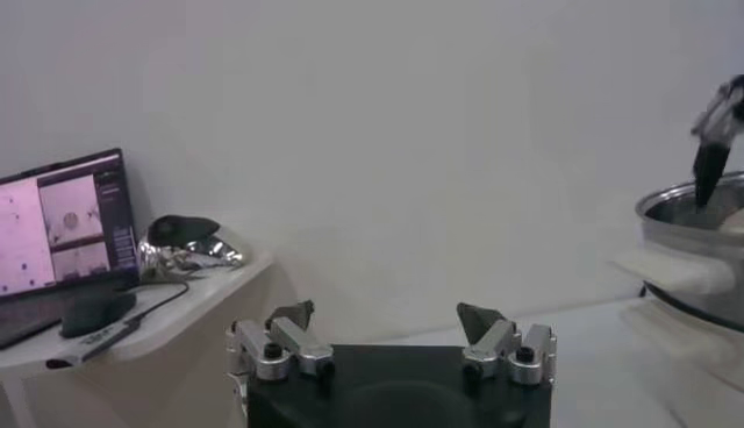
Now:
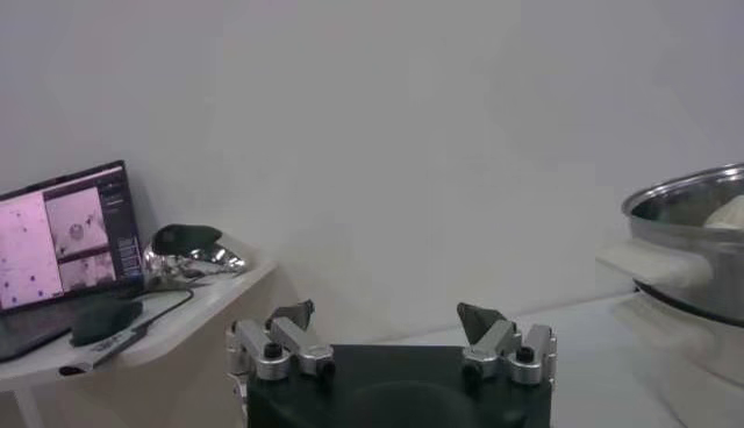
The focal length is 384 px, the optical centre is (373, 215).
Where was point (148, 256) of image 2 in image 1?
[143, 247]
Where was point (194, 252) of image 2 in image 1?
[191, 245]
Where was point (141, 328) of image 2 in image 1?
[133, 321]
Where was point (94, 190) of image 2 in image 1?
[90, 178]
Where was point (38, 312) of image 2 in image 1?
[28, 301]
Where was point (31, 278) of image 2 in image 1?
[23, 266]
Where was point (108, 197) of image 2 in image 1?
[104, 185]
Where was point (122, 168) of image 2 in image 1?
[119, 156]
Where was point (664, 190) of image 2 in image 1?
[678, 192]
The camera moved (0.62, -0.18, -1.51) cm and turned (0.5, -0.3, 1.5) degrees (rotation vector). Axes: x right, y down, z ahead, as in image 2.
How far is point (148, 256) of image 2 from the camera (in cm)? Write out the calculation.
In image 1: (143, 247)
Lens distortion: small
With the camera's turn undone = (143, 247) rotated by (-0.5, 0.3, -1.5) degrees = (146, 256)
Shift in x = 146 - 148 = -2 px, too small to triangulate
Estimated depth ≈ 68.4 cm
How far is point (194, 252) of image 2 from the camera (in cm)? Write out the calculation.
In image 1: (191, 245)
Lens distortion: small
With the camera's turn undone = (191, 245) rotated by (-0.5, 0.3, -1.5) degrees = (194, 253)
Shift in y = 253 - 252 = 1 px, too small to triangulate
Estimated depth ≈ 68.6 cm
